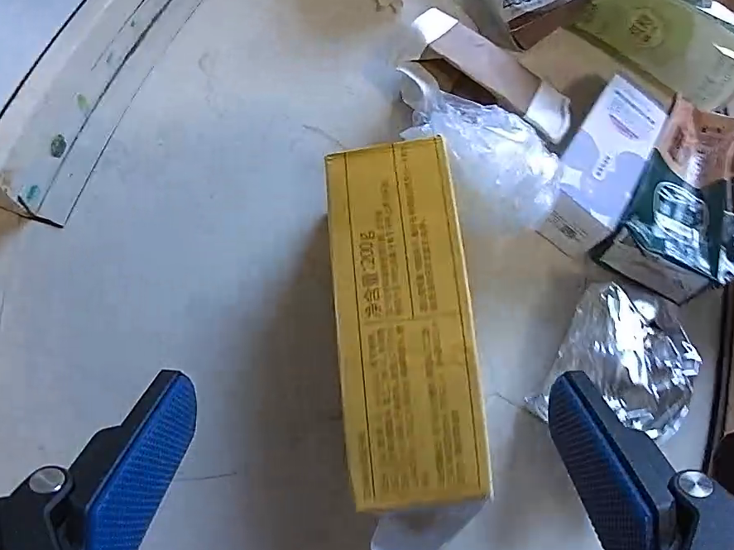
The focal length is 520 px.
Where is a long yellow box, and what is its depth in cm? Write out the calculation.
Pixel: (407, 320)
Opposite edges: (338, 331), (473, 317)
Span in pixels = √((473 - 338)² + (331 - 317)²) = 136 px
Real span ≈ 3.9 cm
Distance = focal length · real span / span in pixels = 520 · 3.9 / 136 = 14.9 cm
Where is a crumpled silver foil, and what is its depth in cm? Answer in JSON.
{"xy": [618, 361], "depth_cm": 18.0}
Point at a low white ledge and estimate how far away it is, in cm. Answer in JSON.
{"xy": [69, 58], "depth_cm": 19.1}
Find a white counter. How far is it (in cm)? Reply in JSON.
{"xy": [171, 262], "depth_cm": 20.2}
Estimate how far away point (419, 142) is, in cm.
16.3
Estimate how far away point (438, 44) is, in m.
0.207
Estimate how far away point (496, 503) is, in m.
0.182
